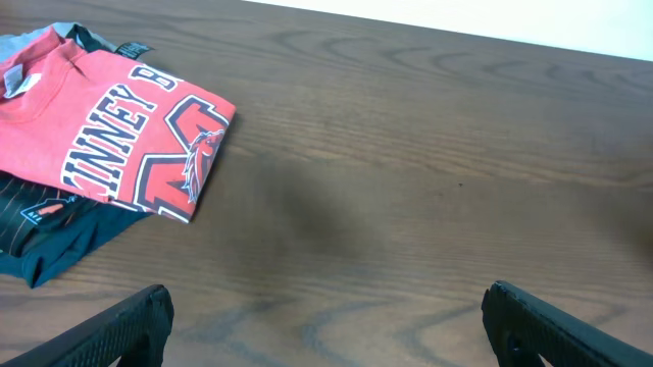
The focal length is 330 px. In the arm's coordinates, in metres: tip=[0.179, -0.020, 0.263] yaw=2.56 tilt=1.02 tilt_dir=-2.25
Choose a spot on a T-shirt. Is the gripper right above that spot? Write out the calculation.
T-shirt: at (112, 127)
Where the gripper would land: (280, 361)
Offset right in the image ≈ -0.187 m
Offset up in the image ≈ 0.194 m
Image right, in the arm's axes = (cos(yaw), sin(yaw)) = (cos(2.56), sin(2.56)) = (-0.836, 0.549)
Image up, in the arm's axes = (-sin(yaw), cos(yaw)) = (-0.549, -0.836)
Move = offset right · image right + offset up · image up = -0.187 · (-0.836, 0.549) + 0.194 · (-0.549, -0.836) = (0.050, -0.265) m
Goal = tip + move = (0.179, -0.020) + (0.050, -0.265) = (0.229, -0.285) m
Distance to move = √(0.050² + (-0.265)²) = 0.270 m
Lined up (within 0.02 m)? 0.270 ≥ 0.02, so no
